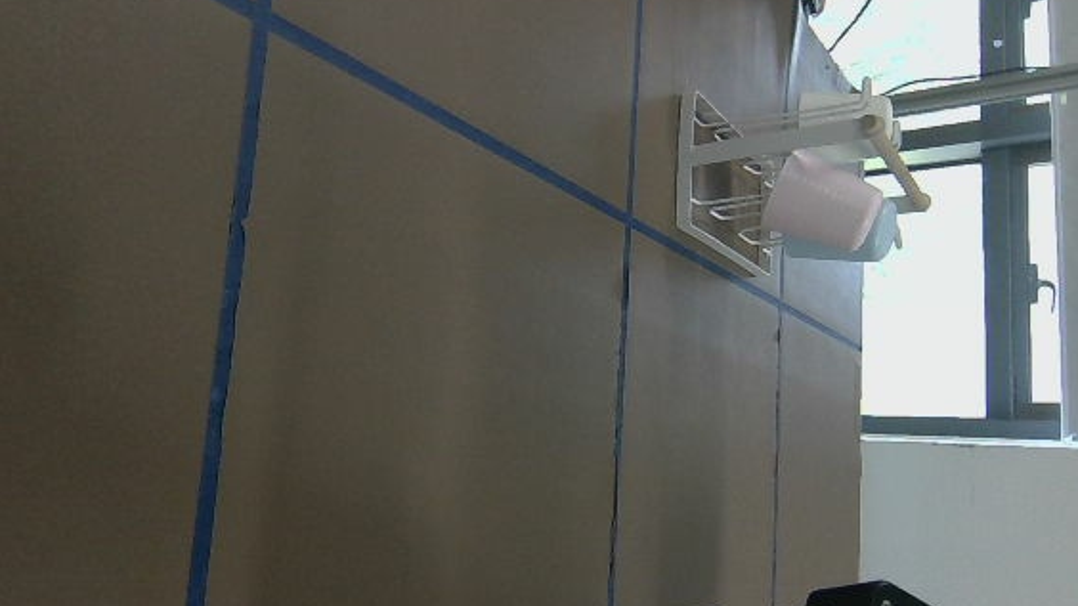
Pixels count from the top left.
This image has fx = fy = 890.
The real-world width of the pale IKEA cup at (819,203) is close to 8.9 centimeters.
